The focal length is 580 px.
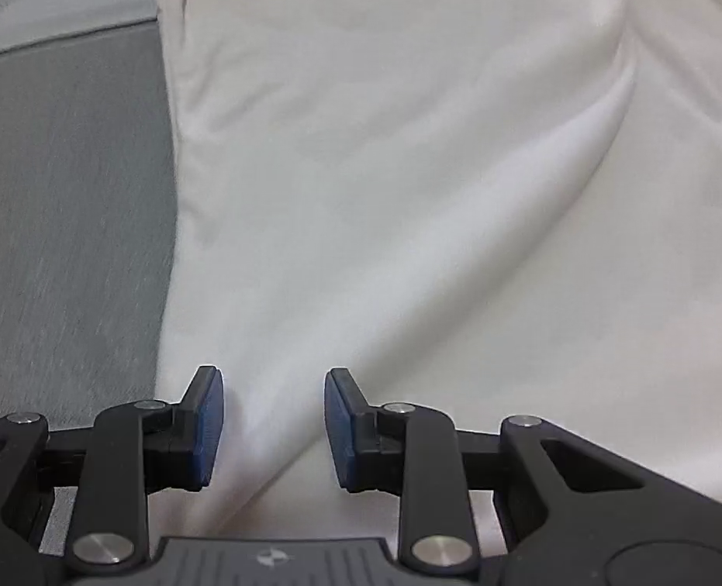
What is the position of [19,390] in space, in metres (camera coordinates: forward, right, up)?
(0.235, -0.157, -0.049)

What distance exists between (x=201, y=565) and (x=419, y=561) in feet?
0.08

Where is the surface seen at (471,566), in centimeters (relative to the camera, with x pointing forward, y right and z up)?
(6.3, 1.4, -3.2)

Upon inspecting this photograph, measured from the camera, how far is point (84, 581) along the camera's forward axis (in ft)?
0.18

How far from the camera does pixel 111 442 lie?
0.09 meters

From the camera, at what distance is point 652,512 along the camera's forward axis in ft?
0.23

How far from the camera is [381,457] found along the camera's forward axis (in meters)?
0.11

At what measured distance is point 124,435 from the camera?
0.09 metres

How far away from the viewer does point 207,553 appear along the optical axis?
0.206 ft

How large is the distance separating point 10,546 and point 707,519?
0.295 feet

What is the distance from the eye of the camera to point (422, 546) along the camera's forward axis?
0.218 feet

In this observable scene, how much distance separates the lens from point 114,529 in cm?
6.4

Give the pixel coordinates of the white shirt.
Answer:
(409, 127)
